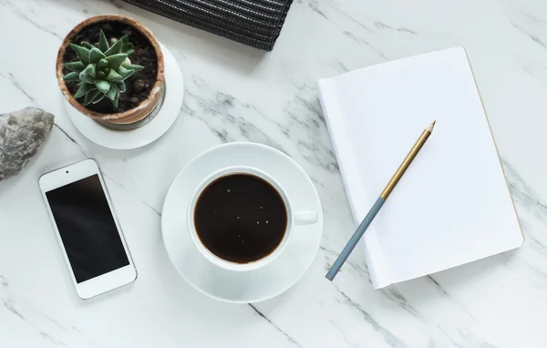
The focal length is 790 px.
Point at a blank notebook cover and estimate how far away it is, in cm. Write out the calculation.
Location: (438, 177)
Opposite edges: (385, 64), (456, 264)
Span in the image = sqrt((456 - 385)**2 + (264 - 64)**2) = 212 px
Physical span ~ 20.3 cm
Distance = focal length * physical span / span in the image = 790 * 20.3 / 212 = 75.6 cm
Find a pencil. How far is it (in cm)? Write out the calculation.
Location: (378, 203)
Opposite edges: (327, 278), (433, 121)
Span in the image = sqrt((433 - 327)**2 + (278 - 121)**2) = 189 px
Physical span ~ 17.7 cm
Distance = focal length * physical span / span in the image = 790 * 17.7 / 189 = 74.0 cm
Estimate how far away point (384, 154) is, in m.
0.75
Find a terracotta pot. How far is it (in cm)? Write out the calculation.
Location: (133, 111)
Opposite edges: (82, 22), (141, 118)
Span in the image = sqrt((141 - 82)**2 + (118 - 22)**2) = 113 px
Physical span ~ 9.4 cm
Distance = focal length * physical span / span in the image = 790 * 9.4 / 113 = 65.7 cm
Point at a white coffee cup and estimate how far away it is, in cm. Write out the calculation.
Location: (287, 234)
Opposite edges: (186, 220), (317, 219)
Span in the image = sqrt((317 - 186)**2 + (220 - 219)**2) = 131 px
Physical span ~ 11.6 cm
Distance = focal length * physical span / span in the image = 790 * 11.6 / 131 = 70.0 cm
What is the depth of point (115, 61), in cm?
62.4
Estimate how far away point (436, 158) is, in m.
0.75
